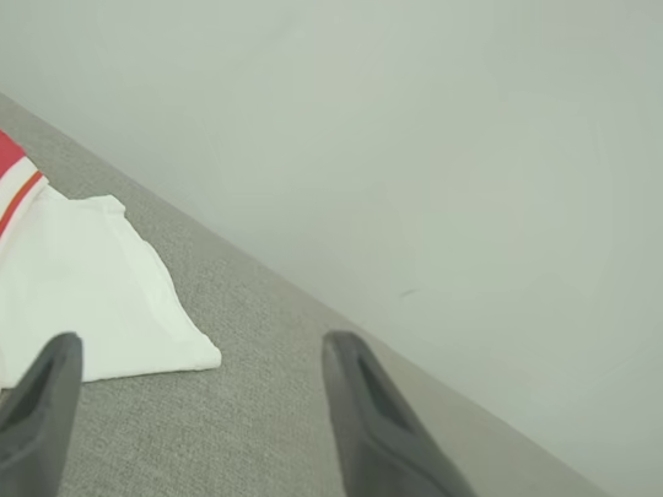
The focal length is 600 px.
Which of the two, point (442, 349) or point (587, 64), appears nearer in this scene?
point (587, 64)

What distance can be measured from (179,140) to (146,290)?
0.312 m

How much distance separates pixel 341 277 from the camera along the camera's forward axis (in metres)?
0.653

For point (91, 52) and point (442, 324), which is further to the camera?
point (442, 324)

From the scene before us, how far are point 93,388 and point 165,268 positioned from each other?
0.124 m

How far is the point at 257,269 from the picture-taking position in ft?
1.432

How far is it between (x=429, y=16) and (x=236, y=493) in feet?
1.518

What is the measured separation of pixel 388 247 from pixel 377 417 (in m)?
0.561

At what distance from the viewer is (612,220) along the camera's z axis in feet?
2.173

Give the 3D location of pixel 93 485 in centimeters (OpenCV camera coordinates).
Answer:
(-8.5, 8.6, 19.5)

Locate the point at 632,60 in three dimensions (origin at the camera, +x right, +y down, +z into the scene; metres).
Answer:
(0.259, -0.161, 0.606)

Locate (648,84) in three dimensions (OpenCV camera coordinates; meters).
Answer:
(0.277, -0.143, 0.615)

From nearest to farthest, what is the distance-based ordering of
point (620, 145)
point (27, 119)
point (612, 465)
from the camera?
point (27, 119) → point (620, 145) → point (612, 465)

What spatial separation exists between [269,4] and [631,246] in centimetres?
43.3

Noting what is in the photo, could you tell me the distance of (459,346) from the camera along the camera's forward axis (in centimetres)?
70.1

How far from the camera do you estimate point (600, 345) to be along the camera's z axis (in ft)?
2.360

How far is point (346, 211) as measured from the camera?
24.64 inches

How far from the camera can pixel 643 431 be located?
0.773 m

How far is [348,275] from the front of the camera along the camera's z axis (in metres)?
0.653

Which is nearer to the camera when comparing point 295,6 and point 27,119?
point 27,119

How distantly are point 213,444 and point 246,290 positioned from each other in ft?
0.507

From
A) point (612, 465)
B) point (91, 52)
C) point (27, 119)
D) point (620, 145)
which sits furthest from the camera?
point (612, 465)

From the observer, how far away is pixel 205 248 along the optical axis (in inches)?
15.96
